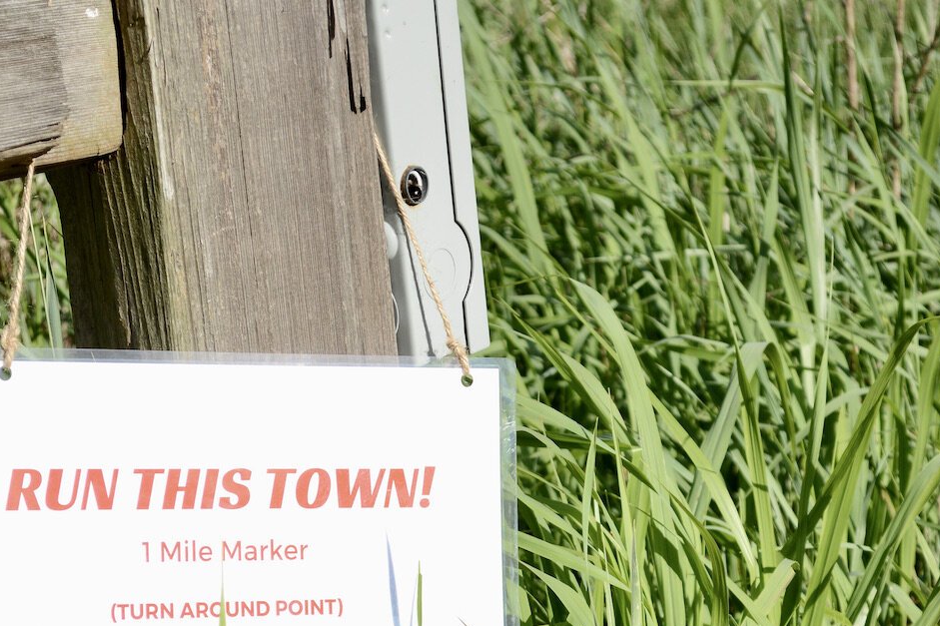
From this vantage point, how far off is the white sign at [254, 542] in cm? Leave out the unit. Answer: 85.0
